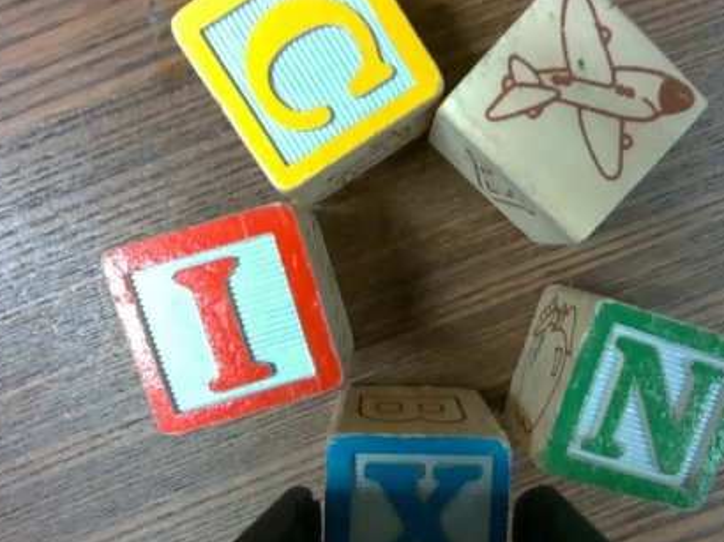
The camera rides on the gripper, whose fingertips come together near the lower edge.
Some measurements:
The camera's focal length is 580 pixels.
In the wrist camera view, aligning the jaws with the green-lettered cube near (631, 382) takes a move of 1.3 inches right and 0.9 inches up.
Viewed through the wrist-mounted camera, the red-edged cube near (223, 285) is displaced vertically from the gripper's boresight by 1.5 inches up.
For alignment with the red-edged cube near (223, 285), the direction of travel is left.
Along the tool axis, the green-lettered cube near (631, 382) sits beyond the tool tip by 0.3 inches.
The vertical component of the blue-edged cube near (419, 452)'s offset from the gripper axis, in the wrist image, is 0.5 inches up.
